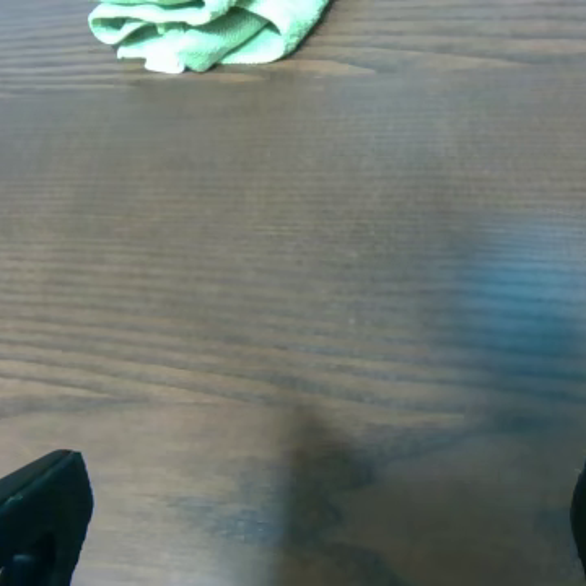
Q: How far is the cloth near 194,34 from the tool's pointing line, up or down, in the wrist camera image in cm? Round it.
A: Up: 7 centimeters
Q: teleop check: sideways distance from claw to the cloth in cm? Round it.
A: Left: 7 centimeters
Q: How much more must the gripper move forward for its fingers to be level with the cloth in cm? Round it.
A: 24 centimeters
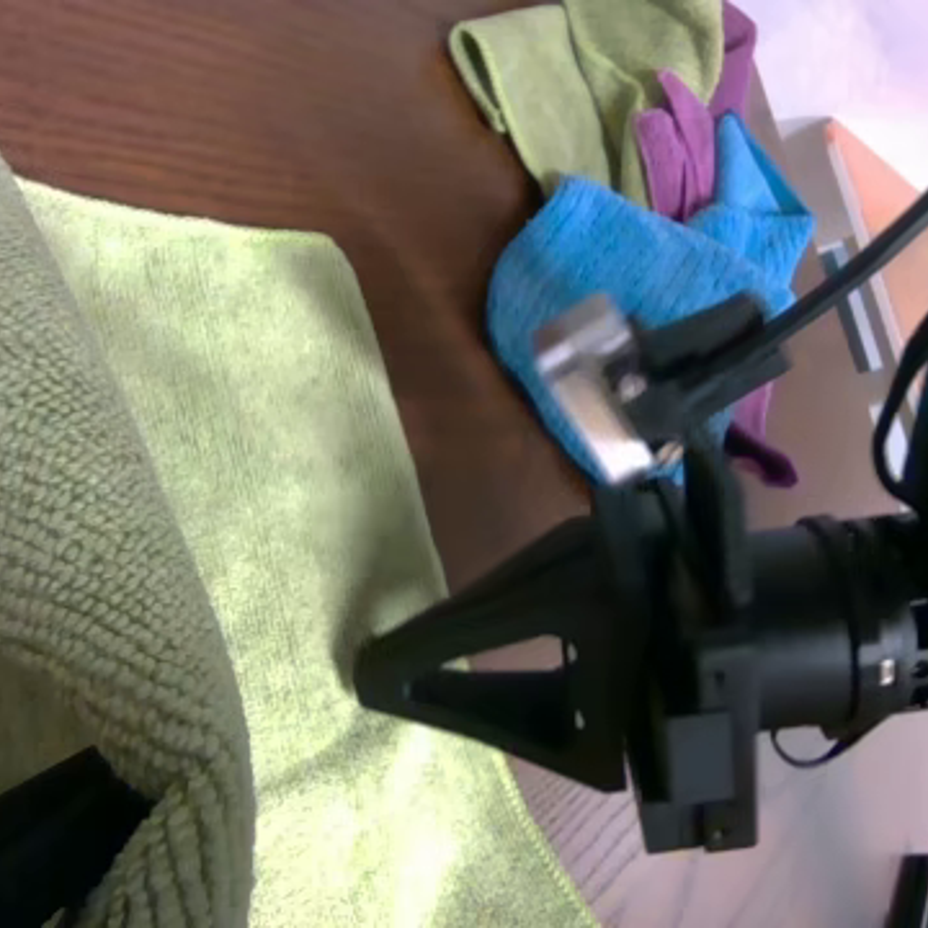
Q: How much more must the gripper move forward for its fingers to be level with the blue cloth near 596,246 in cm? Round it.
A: 35 centimeters
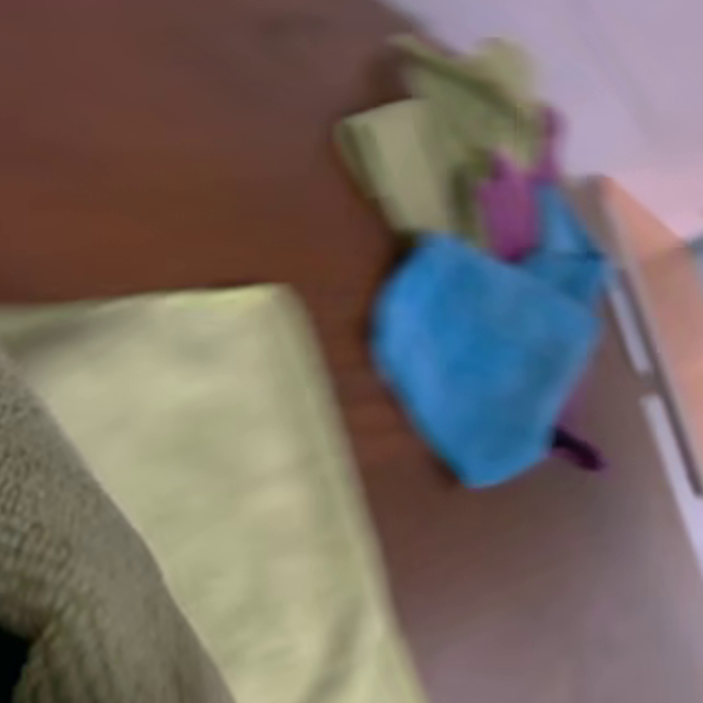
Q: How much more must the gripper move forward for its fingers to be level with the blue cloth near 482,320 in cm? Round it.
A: 36 centimeters
